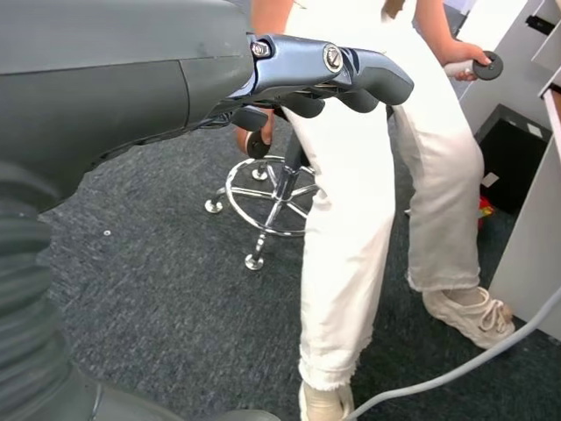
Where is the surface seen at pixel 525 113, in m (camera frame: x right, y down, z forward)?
(0.830, -0.329, 1.220)

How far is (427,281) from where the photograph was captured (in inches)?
35.56

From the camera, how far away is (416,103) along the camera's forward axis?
2.465ft

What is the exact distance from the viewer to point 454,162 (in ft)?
2.546

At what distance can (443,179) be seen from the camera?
0.798 metres

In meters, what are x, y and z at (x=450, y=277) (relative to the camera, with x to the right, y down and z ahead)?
(0.409, 0.161, 0.882)

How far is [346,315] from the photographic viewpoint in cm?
59.0

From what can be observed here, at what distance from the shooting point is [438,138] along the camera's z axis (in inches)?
30.26

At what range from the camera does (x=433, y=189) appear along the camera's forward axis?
0.816 meters

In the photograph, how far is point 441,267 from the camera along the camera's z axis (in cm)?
87.8

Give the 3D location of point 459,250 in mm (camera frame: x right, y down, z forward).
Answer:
(419, 93, 854)

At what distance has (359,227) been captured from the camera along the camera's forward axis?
1.891ft
